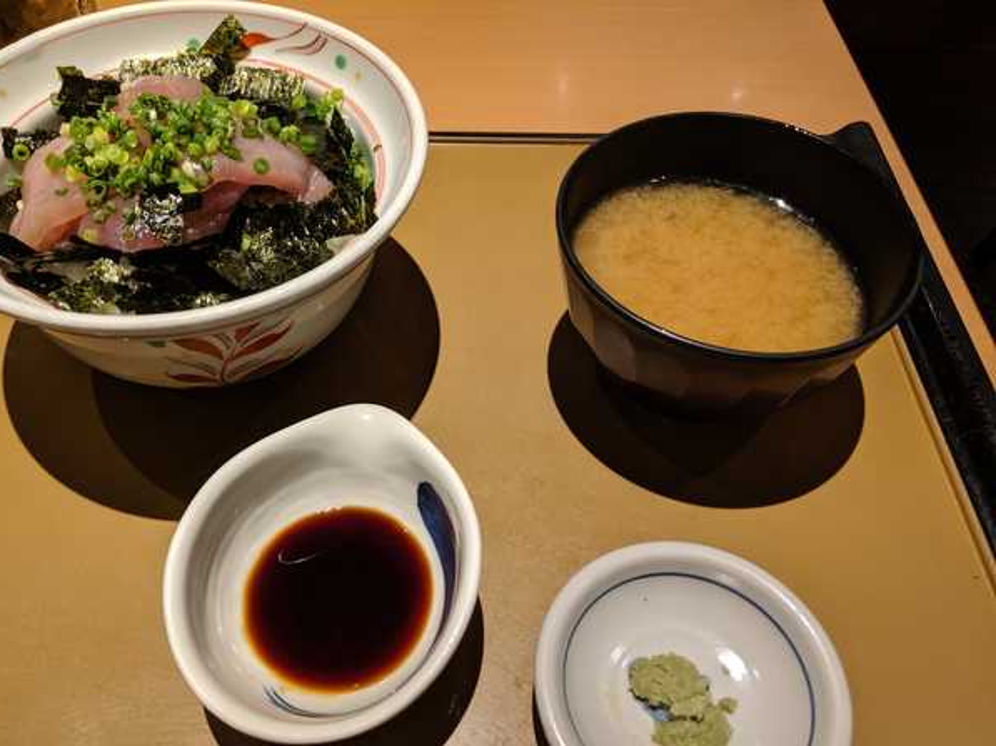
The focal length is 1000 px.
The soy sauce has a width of 2 inches.
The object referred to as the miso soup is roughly 3 inches long.
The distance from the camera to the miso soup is 12 inches.
